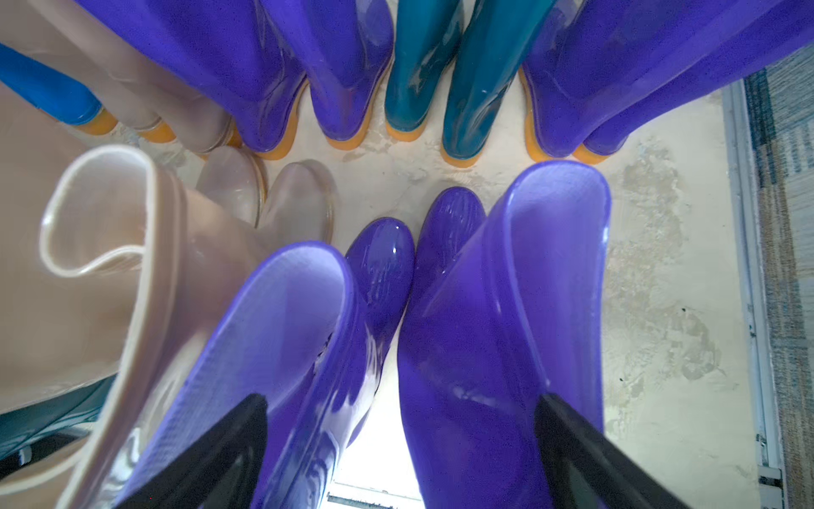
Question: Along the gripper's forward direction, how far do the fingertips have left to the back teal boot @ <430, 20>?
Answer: ~22.0 cm

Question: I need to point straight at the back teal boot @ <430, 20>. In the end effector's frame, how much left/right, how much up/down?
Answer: 2.0 cm to the right / 14.1 cm up

